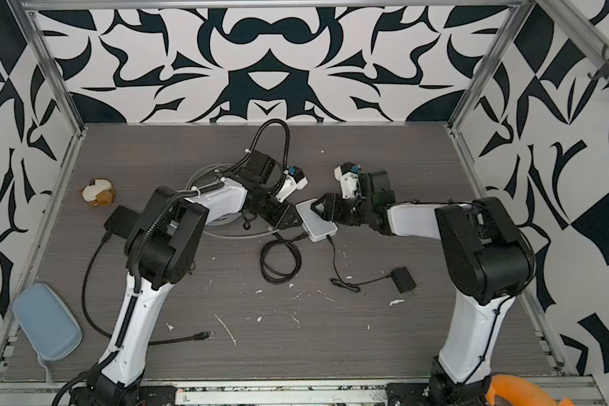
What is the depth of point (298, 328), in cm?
85.5
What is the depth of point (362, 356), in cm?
82.1
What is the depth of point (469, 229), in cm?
55.9
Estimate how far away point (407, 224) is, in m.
0.741
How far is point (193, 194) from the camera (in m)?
0.644
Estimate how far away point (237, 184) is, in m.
0.788
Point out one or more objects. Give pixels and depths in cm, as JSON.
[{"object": "black ethernet cable", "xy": [207, 335], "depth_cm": 83.4}, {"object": "brown white round toy", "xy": [100, 192], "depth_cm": 104.0}]
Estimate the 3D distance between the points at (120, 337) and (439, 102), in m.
1.094
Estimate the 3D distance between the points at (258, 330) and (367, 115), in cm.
75.0
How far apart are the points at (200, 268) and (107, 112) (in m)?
0.605
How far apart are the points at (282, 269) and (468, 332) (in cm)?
42.6
